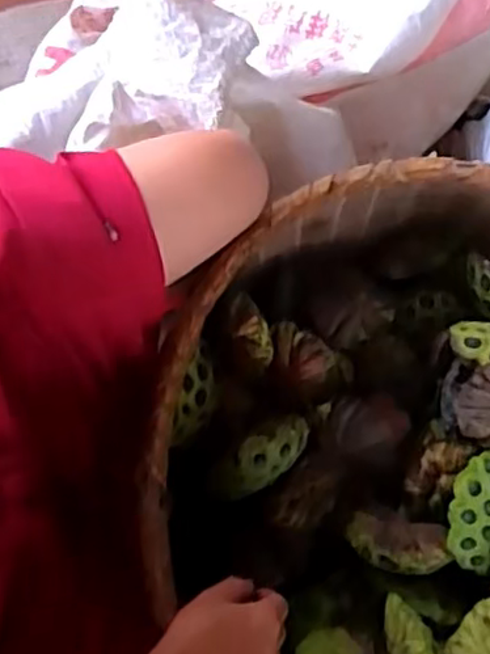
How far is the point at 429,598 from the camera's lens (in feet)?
2.403

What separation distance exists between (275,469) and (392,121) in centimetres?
58.8

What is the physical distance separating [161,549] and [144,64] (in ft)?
1.383

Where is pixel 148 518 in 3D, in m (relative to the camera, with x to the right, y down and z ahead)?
(-0.074, 0.148, 0.630)

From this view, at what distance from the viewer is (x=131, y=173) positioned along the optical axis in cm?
59.5

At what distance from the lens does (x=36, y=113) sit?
2.715 ft

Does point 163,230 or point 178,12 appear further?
point 178,12

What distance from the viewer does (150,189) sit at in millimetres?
584

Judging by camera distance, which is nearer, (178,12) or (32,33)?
(178,12)

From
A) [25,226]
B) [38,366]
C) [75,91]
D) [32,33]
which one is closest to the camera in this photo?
[25,226]

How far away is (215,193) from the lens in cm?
60.8

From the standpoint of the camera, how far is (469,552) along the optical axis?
699mm

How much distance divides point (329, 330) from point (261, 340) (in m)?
0.094

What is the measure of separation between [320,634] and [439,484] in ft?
0.573

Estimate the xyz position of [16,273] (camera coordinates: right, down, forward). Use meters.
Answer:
(-0.164, -0.039, 0.574)

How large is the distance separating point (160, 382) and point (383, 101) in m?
0.611

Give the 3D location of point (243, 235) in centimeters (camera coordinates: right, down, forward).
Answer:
(-0.2, -8.1, 69.6)

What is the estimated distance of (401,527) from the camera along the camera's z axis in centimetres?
73.6

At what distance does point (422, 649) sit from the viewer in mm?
670

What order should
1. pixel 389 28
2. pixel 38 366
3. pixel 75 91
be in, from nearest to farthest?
pixel 38 366, pixel 75 91, pixel 389 28

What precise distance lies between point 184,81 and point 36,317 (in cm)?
26.1

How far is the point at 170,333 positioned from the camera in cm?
66.5
